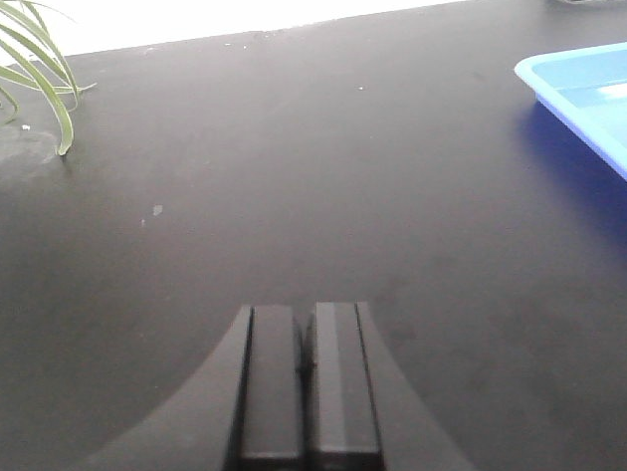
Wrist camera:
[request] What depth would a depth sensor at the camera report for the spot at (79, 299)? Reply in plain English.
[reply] The camera sees the spot at (79, 299) at a depth of 0.324 m.
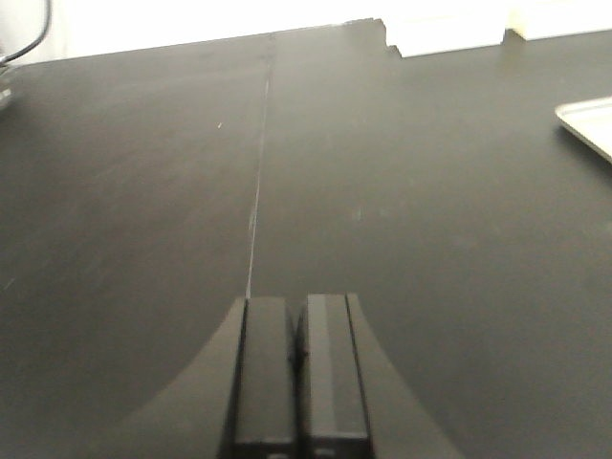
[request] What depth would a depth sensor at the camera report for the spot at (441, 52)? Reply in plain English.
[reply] The camera sees the spot at (441, 52) at a depth of 0.623 m.
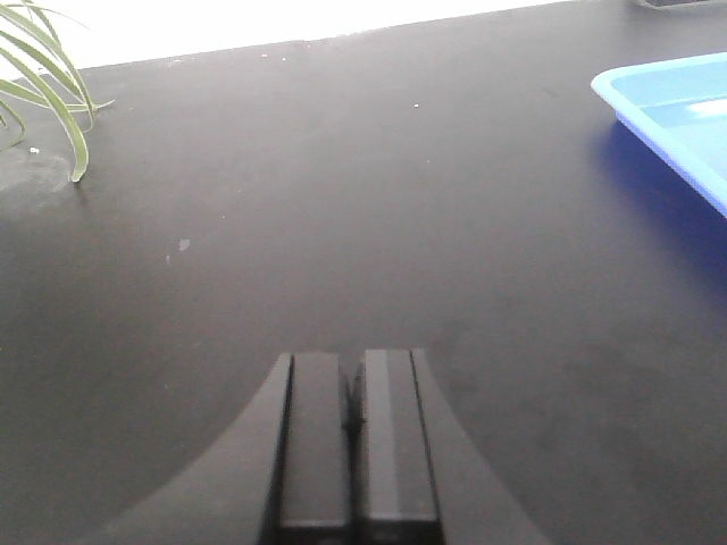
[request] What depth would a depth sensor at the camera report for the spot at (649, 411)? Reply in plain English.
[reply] The camera sees the spot at (649, 411) at a depth of 0.243 m.
